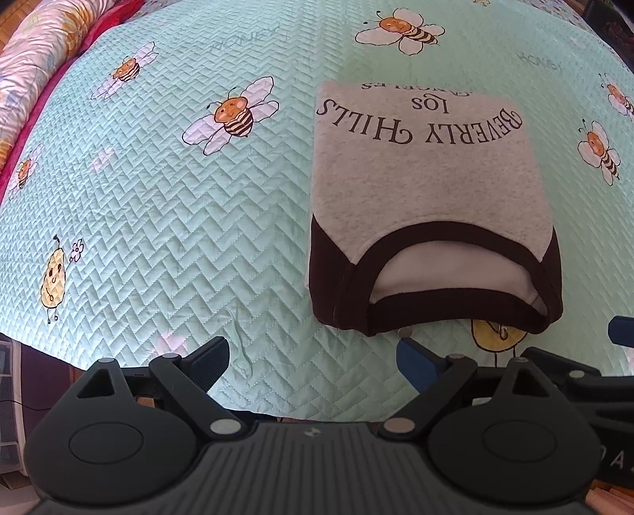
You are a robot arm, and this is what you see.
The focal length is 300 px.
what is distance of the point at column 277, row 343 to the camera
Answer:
26.3 centimeters, roughly.
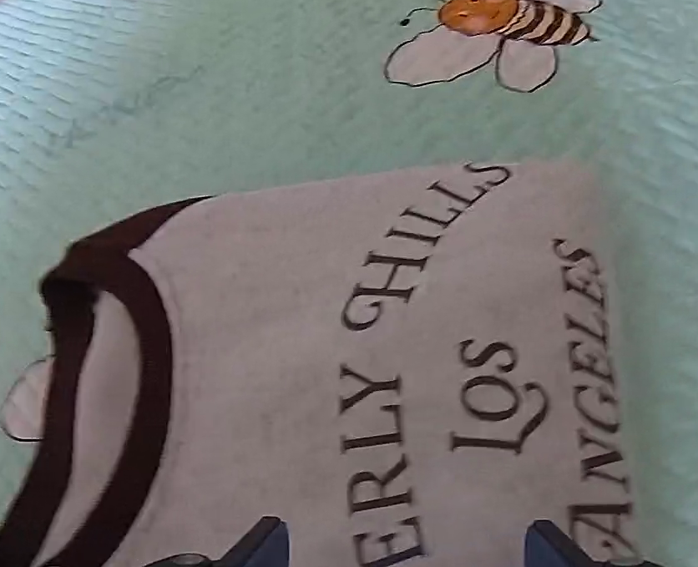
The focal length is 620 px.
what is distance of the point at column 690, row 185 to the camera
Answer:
30.8 centimeters, roughly.
